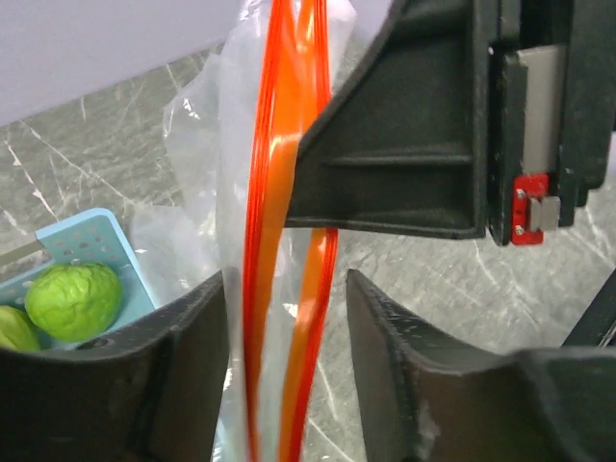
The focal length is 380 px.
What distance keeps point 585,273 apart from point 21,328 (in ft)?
1.86

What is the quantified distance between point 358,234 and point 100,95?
1.531ft

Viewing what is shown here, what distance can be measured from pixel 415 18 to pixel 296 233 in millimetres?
79

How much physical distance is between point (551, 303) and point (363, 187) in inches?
14.85

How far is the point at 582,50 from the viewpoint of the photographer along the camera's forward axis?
0.264 feet

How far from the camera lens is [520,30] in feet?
0.30

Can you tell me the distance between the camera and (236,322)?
135 millimetres

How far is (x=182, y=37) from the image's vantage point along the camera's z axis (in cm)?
64.4

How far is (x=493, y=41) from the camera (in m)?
0.09

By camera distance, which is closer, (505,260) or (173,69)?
(505,260)

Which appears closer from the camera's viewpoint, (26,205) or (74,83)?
(26,205)

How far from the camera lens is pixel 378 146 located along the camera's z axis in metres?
0.12

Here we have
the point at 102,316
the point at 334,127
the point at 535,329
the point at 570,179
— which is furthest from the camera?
the point at 535,329

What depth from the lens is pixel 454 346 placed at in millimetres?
76

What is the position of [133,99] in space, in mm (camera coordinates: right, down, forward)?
(-272, -210, 586)

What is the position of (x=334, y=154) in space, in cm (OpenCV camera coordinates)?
(0.9, -2.6, 12.5)

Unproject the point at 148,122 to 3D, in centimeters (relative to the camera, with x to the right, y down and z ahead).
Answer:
(-23.4, -16.4, 55.4)

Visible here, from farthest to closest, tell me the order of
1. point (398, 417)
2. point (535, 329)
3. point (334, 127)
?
1. point (535, 329)
2. point (334, 127)
3. point (398, 417)

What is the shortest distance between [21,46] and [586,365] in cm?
67.1

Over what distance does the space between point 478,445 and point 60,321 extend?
0.35 metres

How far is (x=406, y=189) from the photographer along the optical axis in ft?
0.40

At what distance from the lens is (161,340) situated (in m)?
0.08

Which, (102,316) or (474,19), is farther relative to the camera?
(102,316)
